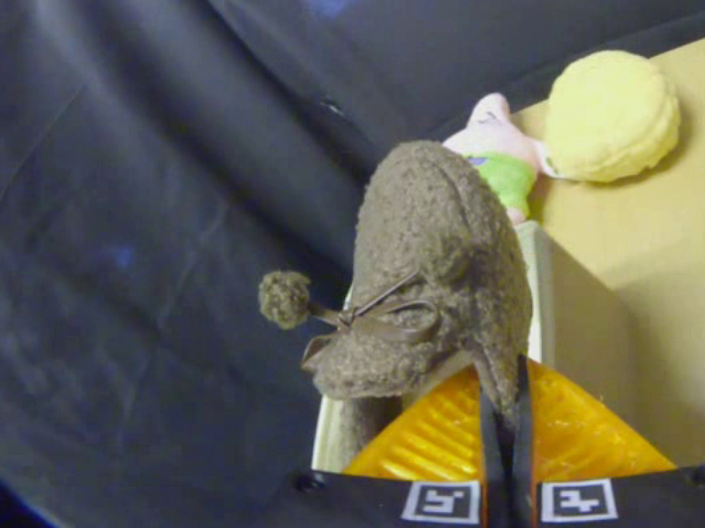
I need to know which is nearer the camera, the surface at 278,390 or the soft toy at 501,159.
The soft toy at 501,159.
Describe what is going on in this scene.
A gripper with orange fingers is holding a fuzzy grey-brown slipper over a pale box. Behind it, a pink and green plush figure and a round yellow plush item sit near each other on a light wooden-looking surface. Dark fabric covers the rest of the background.
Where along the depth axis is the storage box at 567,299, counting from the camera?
24.3 cm.
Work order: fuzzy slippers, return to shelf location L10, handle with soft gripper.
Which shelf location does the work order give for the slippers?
Shelf location L10
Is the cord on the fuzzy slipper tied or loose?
The cord is tied in a bow.
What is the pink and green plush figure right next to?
It is next to a round yellow plush item.
